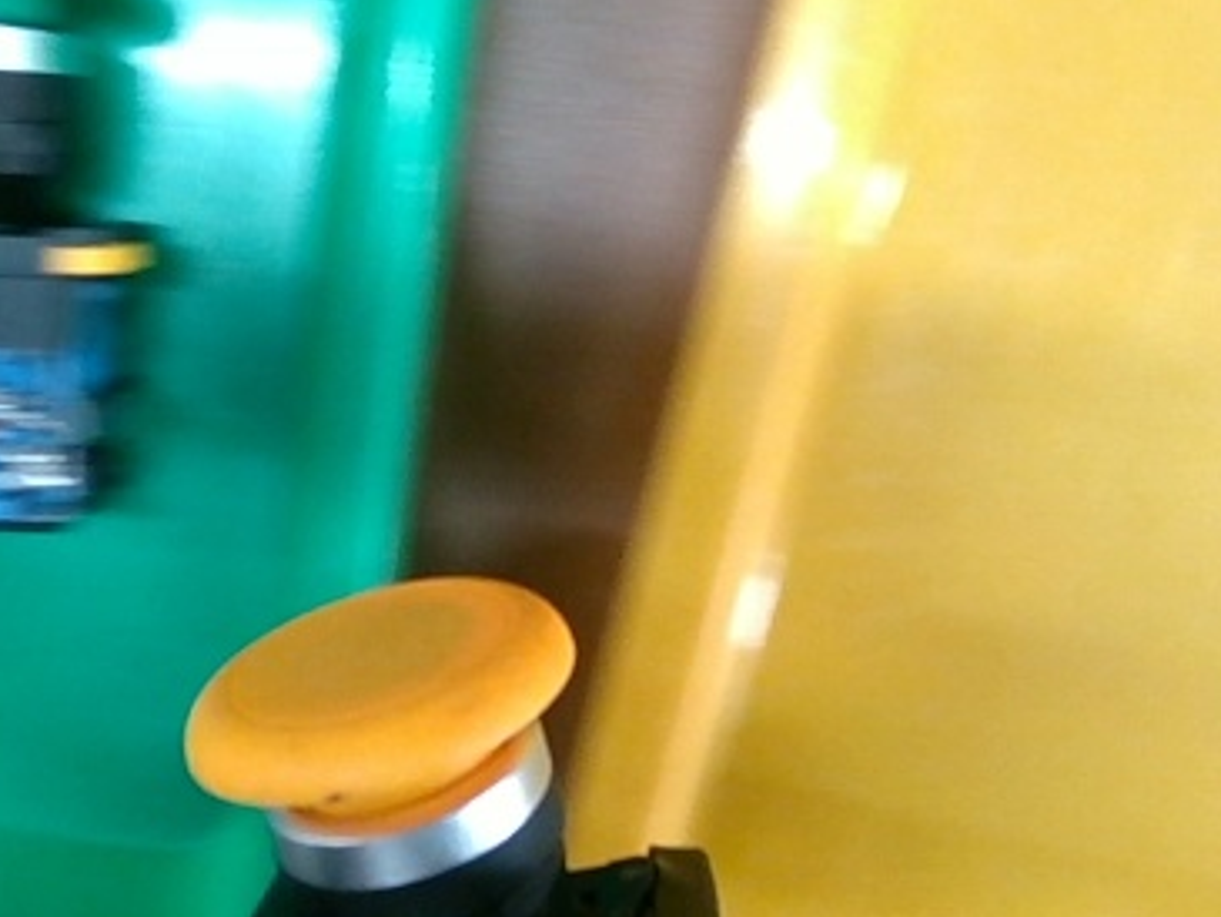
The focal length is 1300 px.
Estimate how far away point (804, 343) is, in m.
0.173
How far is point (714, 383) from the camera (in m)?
0.173
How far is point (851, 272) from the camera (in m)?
0.196
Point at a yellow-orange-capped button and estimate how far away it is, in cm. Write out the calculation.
Pixel: (359, 711)
Endpoints: (190, 757), (573, 648)
Apparent size = √((573 − 190)² + (757 − 648)²) = 398 px
Physical size ≈ 3.9 cm
Depth = focal length × physical size / apparent size = 1300 × 3.9 / 398 = 12.7 cm
